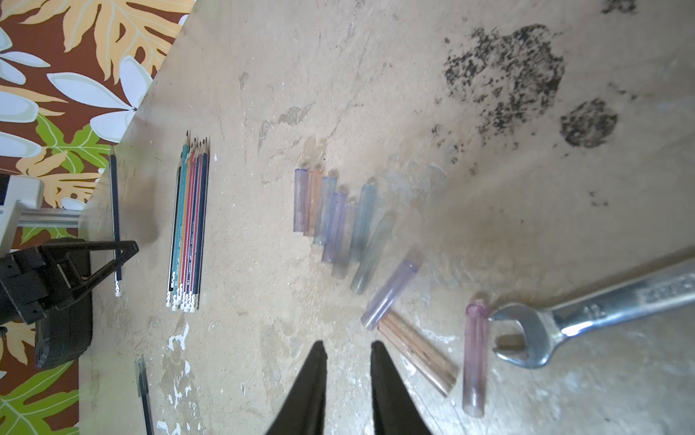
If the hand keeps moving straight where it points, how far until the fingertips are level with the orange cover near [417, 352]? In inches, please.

1.2in.

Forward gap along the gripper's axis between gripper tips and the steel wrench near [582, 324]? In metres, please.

Around 0.010m forward.

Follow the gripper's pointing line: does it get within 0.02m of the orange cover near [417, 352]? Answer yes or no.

No.

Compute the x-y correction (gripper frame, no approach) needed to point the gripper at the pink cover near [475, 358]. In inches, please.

You'd move 2.6in to the right and 1.1in down.

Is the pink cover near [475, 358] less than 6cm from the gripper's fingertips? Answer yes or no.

No.

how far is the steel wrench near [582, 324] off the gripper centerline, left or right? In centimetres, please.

It comes to 9.8cm to the right.

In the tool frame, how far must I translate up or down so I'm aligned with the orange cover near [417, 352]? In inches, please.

Shift 1.6in down.

